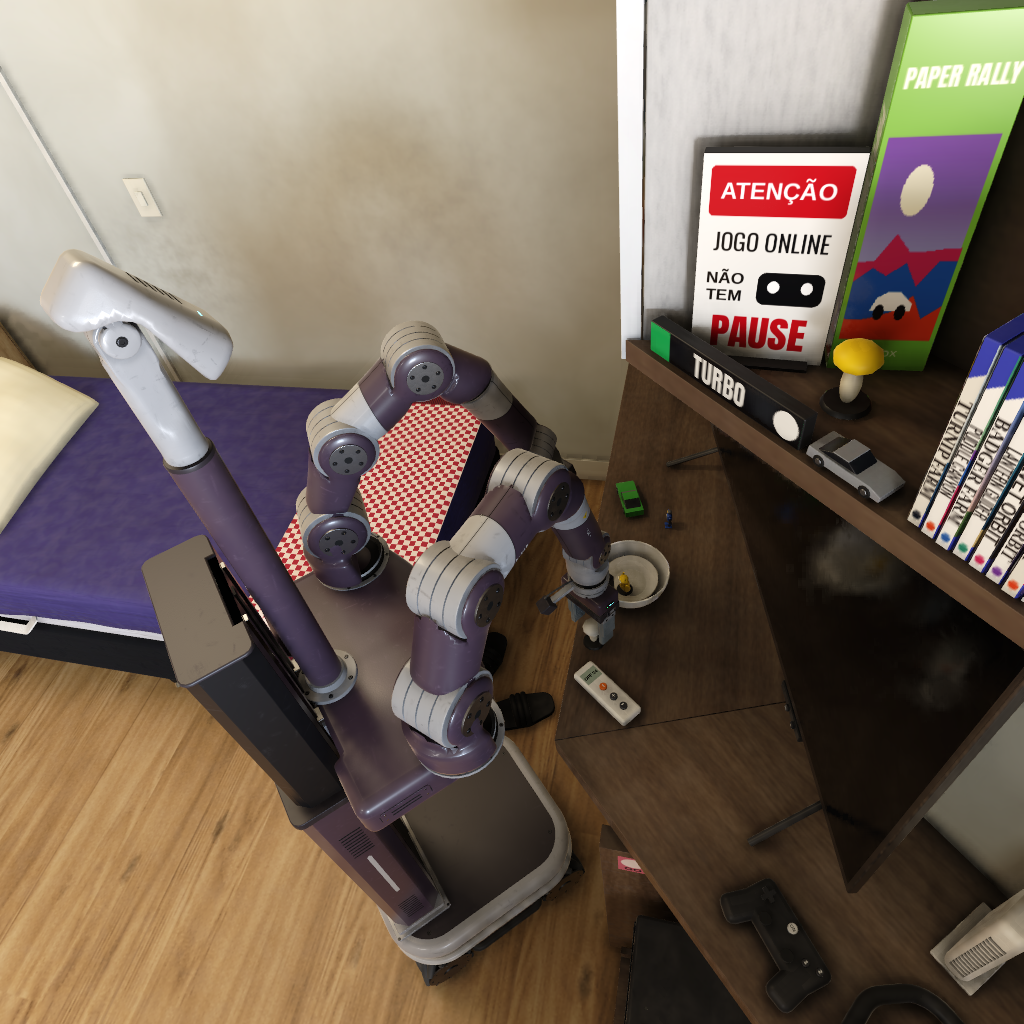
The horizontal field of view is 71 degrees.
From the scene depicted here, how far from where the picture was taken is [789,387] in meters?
0.679

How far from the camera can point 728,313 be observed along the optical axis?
2.239ft

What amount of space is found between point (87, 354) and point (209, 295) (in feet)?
2.444

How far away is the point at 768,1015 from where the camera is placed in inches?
37.10

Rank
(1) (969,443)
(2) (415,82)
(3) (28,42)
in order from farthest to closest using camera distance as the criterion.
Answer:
(3) (28,42) → (2) (415,82) → (1) (969,443)

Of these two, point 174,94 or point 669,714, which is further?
point 174,94

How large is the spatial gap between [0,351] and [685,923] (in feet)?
10.154

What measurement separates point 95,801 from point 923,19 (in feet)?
8.130

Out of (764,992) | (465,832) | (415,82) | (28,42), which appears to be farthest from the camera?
(28,42)

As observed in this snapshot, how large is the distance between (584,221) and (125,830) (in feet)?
6.969

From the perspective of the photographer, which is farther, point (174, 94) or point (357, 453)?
point (174, 94)

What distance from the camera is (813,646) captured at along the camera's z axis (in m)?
1.018

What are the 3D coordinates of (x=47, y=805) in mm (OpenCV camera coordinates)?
(-1357, 858, 2089)

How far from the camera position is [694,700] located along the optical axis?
1249 millimetres

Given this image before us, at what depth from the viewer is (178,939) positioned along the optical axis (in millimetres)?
1802

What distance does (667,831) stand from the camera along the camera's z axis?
1110mm

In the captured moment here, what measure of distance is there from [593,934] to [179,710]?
55.43 inches

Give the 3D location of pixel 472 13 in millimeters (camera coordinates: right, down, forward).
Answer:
(-91, -1149, 1647)

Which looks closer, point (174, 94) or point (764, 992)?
point (764, 992)

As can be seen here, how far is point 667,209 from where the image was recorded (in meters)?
0.653

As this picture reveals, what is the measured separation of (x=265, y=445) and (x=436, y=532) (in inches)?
27.44

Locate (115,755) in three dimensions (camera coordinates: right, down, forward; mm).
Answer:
(-1204, 739, 2170)

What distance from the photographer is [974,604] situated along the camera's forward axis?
1.717ft
